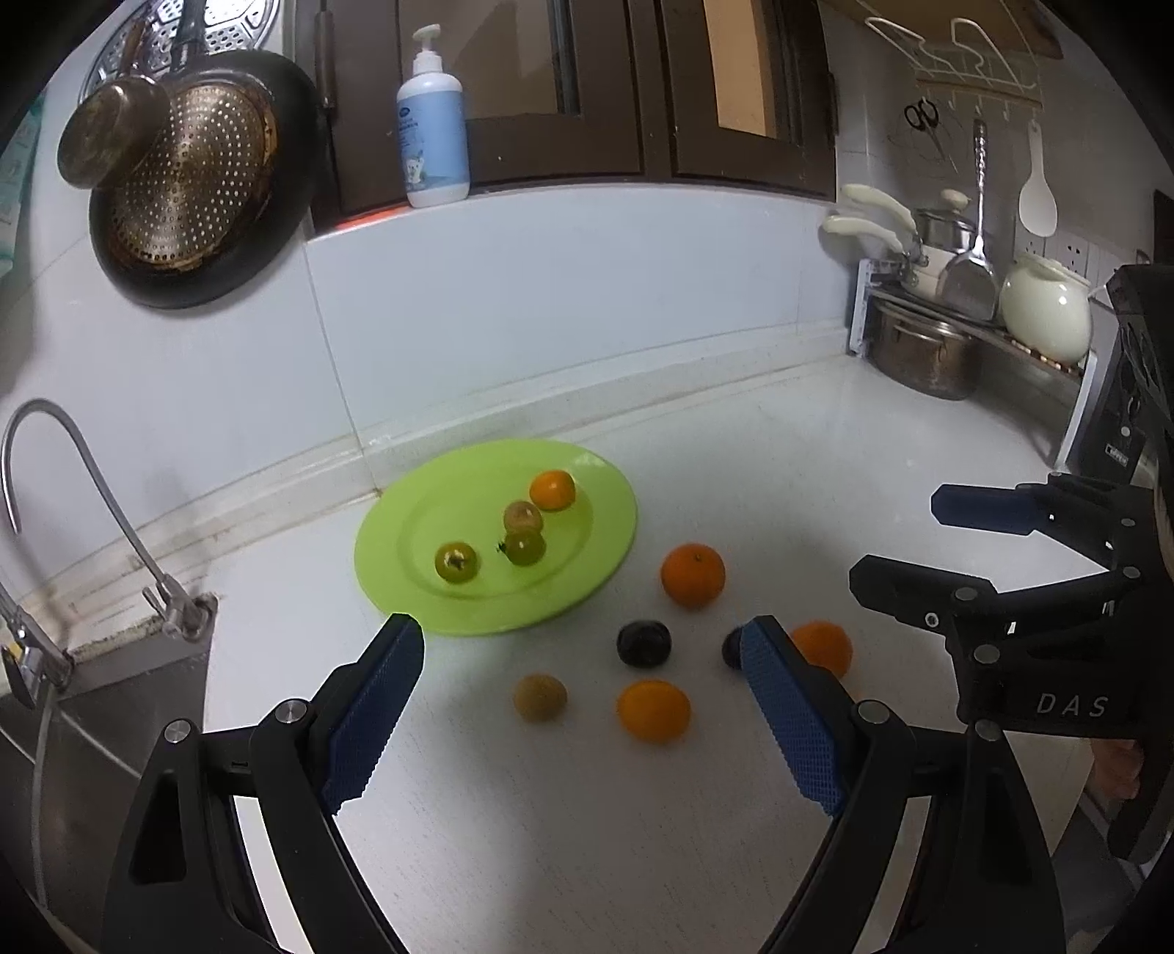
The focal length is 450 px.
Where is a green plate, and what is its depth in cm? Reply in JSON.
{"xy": [454, 498], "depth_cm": 37.7}
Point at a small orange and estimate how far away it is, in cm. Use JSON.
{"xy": [821, 641], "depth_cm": 20.4}
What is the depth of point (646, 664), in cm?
23.6
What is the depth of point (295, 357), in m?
0.318
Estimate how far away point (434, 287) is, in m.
0.346
